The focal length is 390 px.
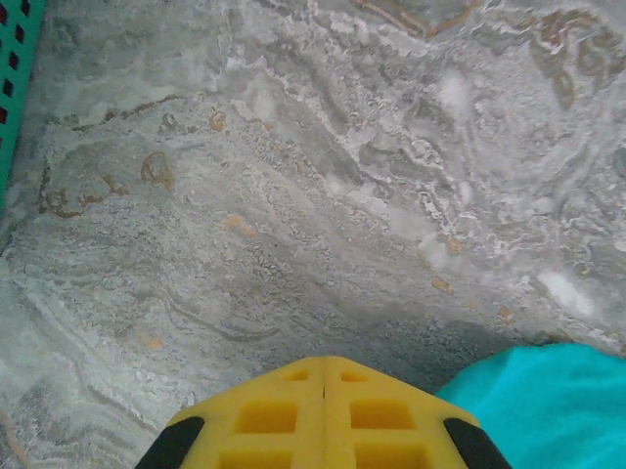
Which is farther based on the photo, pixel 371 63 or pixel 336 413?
pixel 371 63

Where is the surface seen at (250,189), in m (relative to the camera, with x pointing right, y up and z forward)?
(-0.030, 0.021, 0.171)

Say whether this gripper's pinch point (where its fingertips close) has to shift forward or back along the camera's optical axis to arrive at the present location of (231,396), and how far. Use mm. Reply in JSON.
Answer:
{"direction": "back", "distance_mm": 22}

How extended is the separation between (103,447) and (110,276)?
7.3 cm

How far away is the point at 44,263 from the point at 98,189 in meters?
0.039

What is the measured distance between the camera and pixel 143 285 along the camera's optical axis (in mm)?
166

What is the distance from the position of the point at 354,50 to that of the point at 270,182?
7.3cm

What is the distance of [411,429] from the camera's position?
0.205 feet

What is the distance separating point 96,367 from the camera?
16.3cm

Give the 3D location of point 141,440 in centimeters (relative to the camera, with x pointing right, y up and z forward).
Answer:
(-7.6, -8.9, 16.4)

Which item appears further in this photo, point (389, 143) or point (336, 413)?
point (389, 143)

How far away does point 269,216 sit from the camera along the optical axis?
172 millimetres

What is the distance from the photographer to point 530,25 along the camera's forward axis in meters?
0.186

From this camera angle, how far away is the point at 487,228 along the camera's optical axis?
181 mm

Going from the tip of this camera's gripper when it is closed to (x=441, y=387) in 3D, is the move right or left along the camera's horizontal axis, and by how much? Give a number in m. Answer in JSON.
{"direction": "right", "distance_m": 0.056}

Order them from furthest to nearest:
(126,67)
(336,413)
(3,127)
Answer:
(126,67) > (3,127) > (336,413)

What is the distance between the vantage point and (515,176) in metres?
0.183

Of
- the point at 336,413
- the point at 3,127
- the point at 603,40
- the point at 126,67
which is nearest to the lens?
the point at 336,413

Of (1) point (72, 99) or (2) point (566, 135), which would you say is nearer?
(1) point (72, 99)

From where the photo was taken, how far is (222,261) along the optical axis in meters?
0.169

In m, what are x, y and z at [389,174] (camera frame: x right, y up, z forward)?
(0.033, 0.028, 0.177)

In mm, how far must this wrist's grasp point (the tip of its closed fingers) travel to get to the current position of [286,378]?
17

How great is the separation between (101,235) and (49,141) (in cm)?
4.6

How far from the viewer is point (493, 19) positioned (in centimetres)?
18.4

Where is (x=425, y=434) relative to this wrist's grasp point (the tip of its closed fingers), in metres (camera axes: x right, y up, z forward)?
(0.015, 0.004, -0.034)

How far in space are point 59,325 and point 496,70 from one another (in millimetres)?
230

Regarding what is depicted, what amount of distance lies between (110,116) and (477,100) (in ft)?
0.553
